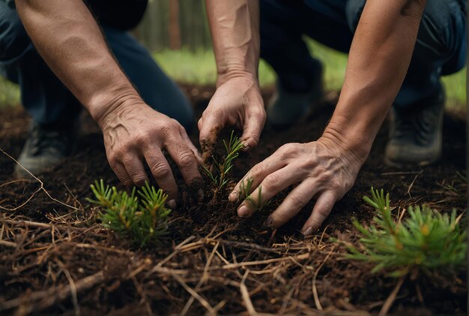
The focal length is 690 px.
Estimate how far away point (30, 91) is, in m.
1.329
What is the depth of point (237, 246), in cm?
89.0
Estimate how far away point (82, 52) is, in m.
0.986
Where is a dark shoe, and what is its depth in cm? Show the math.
Location: (416, 133)
Opposite edges: (398, 166), (442, 88)
Span in pixels = sqrt((442 - 398)**2 + (166 - 88)**2) = 90 px
Actual span ~ 17.0 cm
Distance from the camera = focal length * actual span / span in pixels = 690 * 17.0 / 90 = 130.3 cm
